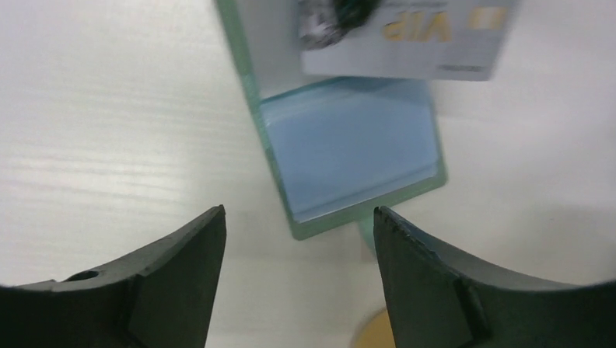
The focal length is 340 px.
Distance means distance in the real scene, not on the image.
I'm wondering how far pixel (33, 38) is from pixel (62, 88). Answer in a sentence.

The estimated distance from pixel (33, 38) to pixel (62, 88) is 2.5 centimetres.

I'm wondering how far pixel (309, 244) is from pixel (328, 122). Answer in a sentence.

The estimated distance from pixel (309, 244) to pixel (328, 122) is 7.4 centimetres.

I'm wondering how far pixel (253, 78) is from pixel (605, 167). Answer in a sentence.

The estimated distance from pixel (253, 78) to pixel (605, 167) is 25.1 centimetres.

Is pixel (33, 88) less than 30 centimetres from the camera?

yes

